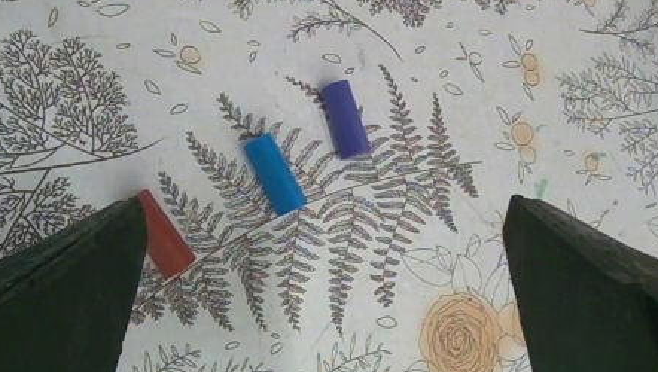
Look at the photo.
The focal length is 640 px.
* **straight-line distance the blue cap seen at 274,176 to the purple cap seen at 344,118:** 3.9 cm.
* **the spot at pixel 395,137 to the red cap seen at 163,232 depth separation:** 4.6 cm.
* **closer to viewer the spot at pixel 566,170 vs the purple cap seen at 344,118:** The purple cap seen at 344,118.
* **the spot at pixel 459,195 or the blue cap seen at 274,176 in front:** The blue cap seen at 274,176.
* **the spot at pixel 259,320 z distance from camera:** 24.0 cm.
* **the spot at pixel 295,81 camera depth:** 25.6 cm.
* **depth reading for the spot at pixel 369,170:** 26.4 cm.
